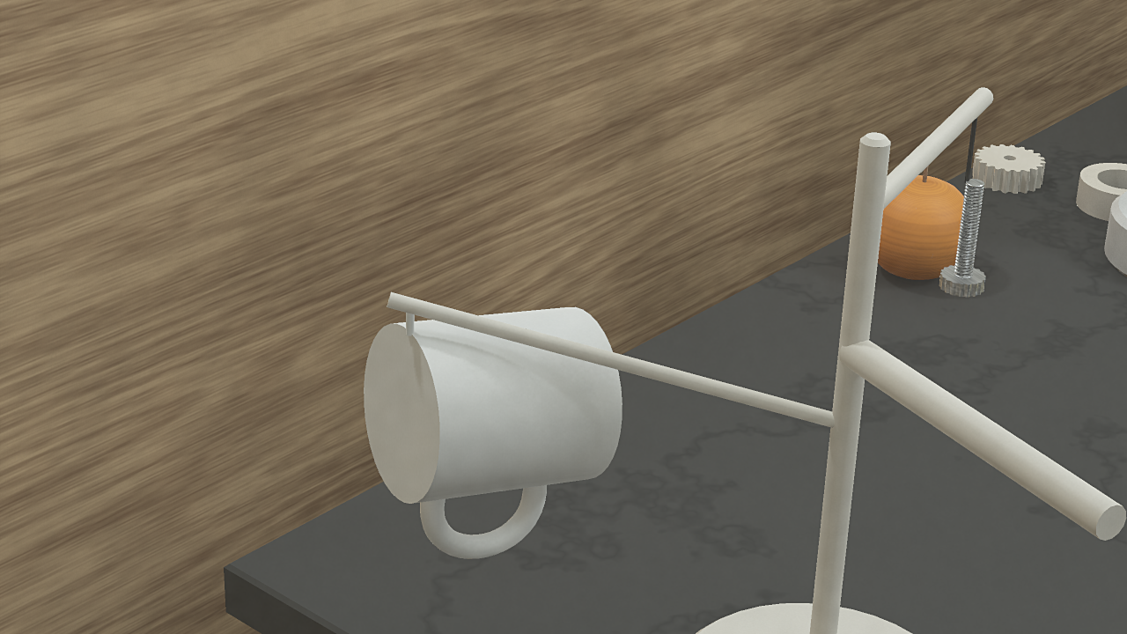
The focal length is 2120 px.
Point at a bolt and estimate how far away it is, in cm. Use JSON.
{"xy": [963, 270], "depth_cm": 89.9}
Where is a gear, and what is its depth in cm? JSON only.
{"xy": [1009, 168], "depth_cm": 138.4}
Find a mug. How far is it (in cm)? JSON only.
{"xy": [488, 418], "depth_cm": 80.8}
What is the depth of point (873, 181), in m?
0.777
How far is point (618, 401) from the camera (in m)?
0.836
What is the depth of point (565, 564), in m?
0.987
